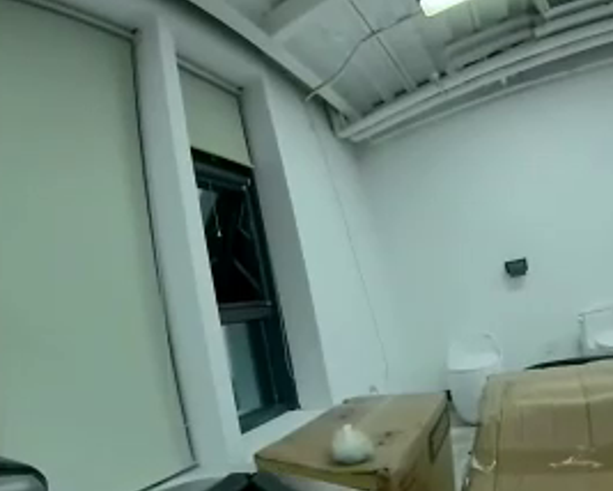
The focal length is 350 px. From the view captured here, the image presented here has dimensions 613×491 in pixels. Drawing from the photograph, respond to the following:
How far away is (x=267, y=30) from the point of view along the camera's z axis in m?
2.02

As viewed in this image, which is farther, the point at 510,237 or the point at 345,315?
the point at 510,237

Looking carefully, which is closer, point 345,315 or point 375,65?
point 345,315

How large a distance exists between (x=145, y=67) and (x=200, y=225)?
0.85m

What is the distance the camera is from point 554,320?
2.32 meters

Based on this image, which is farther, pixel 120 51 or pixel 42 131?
pixel 120 51

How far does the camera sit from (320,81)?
8.368ft

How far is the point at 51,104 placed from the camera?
1107mm

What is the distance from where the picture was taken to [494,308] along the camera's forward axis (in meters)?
2.56

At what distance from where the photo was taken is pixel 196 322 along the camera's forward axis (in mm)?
1197

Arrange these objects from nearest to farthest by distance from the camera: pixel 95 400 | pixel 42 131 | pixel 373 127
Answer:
pixel 95 400 → pixel 42 131 → pixel 373 127

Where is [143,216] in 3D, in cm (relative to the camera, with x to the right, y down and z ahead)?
(-65.4, -13.2, 132.5)

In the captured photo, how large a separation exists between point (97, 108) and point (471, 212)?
261.7 cm

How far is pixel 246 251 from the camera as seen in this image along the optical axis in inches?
80.96

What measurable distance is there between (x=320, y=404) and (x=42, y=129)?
1.81 metres

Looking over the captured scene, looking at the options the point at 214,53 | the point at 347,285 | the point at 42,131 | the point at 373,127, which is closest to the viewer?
the point at 42,131

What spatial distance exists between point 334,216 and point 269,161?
0.59m

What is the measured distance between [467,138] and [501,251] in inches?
37.05

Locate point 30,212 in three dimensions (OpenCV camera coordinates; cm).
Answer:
(-89.0, -14.3, 94.4)

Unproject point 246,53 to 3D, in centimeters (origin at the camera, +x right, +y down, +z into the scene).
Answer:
(-34.7, -122.4, 210.6)

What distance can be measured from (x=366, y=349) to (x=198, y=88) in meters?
1.92

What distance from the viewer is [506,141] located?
2623 millimetres

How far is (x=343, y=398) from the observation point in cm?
181.9
